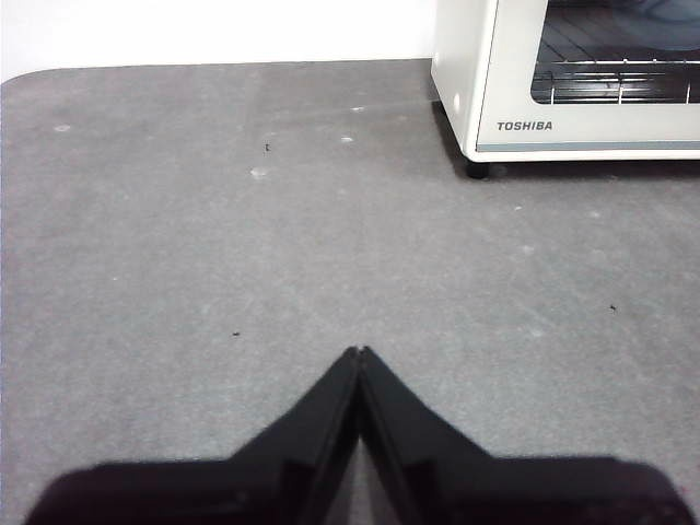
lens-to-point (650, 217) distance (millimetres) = 367
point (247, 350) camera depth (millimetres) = 266
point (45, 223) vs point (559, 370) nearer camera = point (559, 370)
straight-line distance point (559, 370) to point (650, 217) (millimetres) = 182
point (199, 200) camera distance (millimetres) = 388
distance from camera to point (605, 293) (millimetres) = 301
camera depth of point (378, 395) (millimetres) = 101
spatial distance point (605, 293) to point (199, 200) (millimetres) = 294
